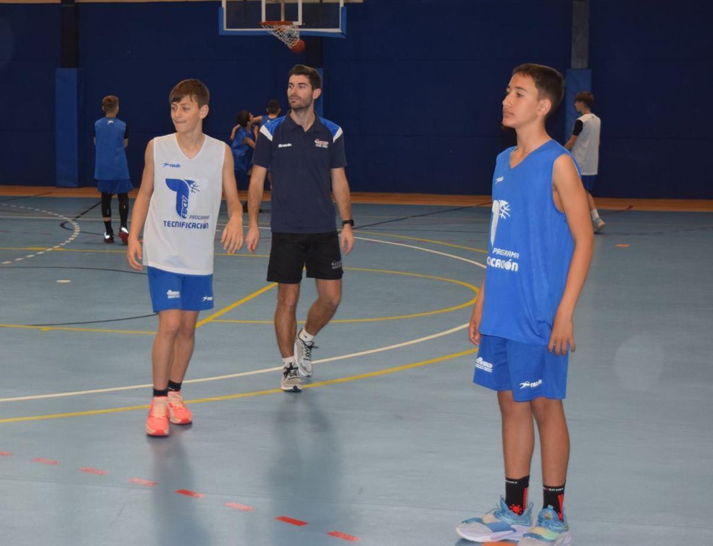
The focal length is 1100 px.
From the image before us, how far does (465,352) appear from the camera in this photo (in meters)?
7.55

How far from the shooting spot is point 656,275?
11.2 meters

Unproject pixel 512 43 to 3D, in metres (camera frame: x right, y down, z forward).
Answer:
(2.91, -4.29, 20.59)

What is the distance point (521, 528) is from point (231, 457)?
61.2 inches

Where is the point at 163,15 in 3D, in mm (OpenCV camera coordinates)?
(-3809, -5072, 21719)

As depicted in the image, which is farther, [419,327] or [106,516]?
[419,327]

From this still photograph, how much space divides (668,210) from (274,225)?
13.3m

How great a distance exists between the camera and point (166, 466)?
16.4 feet

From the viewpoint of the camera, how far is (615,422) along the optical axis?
18.9ft

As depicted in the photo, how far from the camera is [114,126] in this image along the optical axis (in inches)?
519

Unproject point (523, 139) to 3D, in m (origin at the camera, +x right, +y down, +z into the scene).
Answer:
(0.62, -0.50, 4.09)

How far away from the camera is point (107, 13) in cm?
2195

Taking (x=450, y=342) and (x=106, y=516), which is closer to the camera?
(x=106, y=516)

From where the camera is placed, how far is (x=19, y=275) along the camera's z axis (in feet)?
35.6

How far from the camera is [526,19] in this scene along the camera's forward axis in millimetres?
20484

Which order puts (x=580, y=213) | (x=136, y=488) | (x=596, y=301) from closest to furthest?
(x=580, y=213)
(x=136, y=488)
(x=596, y=301)

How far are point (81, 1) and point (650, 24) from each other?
437 inches

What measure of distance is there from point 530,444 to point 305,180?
110 inches

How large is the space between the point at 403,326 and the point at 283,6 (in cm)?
1034

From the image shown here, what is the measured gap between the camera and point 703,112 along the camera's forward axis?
20.2 metres

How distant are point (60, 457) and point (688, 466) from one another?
9.45ft

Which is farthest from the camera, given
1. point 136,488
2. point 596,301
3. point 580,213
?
point 596,301

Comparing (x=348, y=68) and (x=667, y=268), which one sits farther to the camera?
(x=348, y=68)
